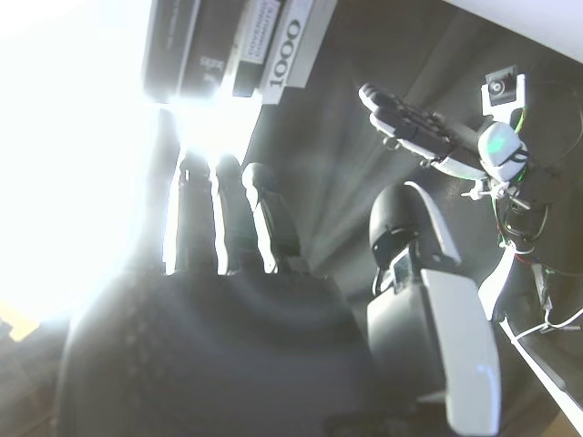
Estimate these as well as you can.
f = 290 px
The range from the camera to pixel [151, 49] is 19.6 centimetres.
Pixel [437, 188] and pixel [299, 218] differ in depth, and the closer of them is pixel [437, 188].
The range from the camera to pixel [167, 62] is 20.9 centimetres.
